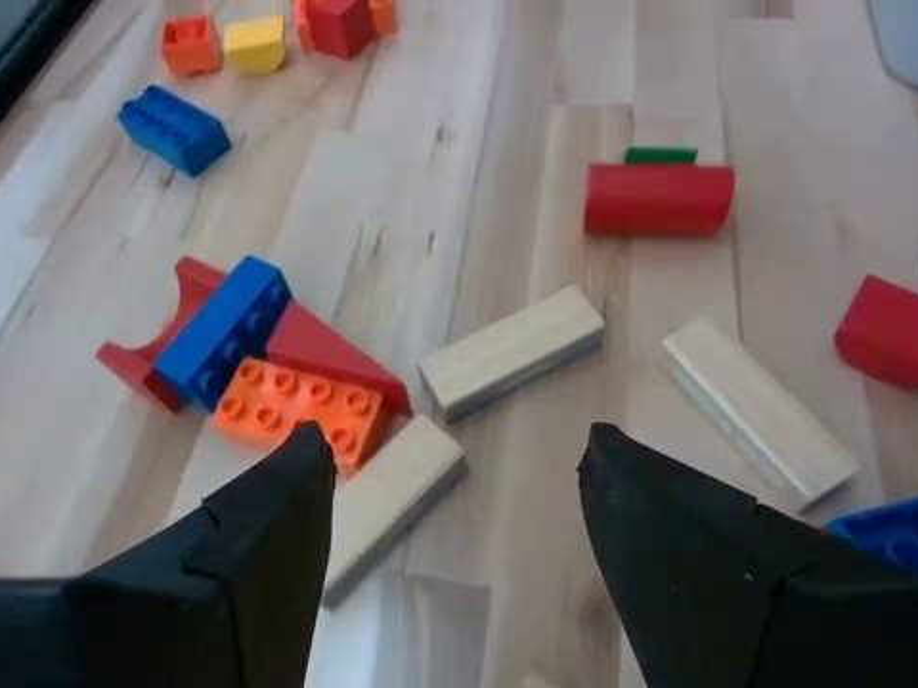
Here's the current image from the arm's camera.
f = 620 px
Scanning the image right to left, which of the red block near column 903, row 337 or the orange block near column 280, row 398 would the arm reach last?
the orange block
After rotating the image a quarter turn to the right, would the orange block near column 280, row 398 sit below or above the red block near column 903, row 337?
above
